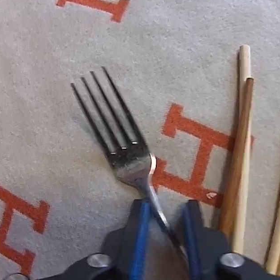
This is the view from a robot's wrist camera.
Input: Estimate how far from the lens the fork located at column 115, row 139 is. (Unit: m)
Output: Roughly 0.135 m from the viewpoint.
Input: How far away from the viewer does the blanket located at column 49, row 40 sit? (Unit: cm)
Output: The camera is 14.7 cm from the blanket located at column 49, row 40.
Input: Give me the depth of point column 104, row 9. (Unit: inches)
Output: Somewhere near 5.8 in.
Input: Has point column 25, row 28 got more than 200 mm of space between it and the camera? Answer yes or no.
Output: No
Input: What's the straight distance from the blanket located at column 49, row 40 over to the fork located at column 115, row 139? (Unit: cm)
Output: I'd say 7.1 cm.
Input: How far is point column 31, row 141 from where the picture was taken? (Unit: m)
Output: Roughly 0.139 m.
